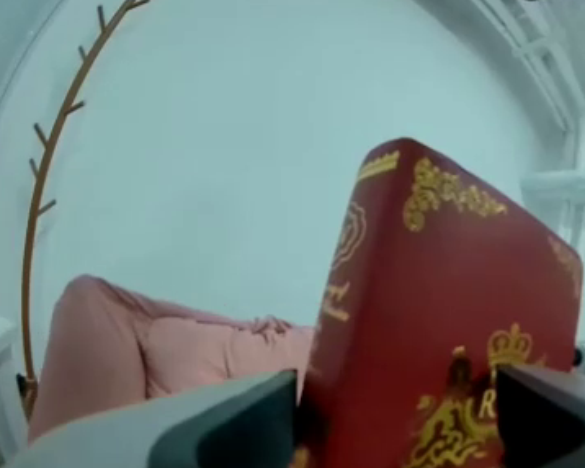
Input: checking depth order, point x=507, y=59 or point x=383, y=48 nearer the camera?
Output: Point x=383, y=48
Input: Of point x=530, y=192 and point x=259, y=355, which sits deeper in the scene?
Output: Point x=530, y=192
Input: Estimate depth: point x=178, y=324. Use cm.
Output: About 38.8 centimetres
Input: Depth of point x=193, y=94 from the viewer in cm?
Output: About 99.6 centimetres
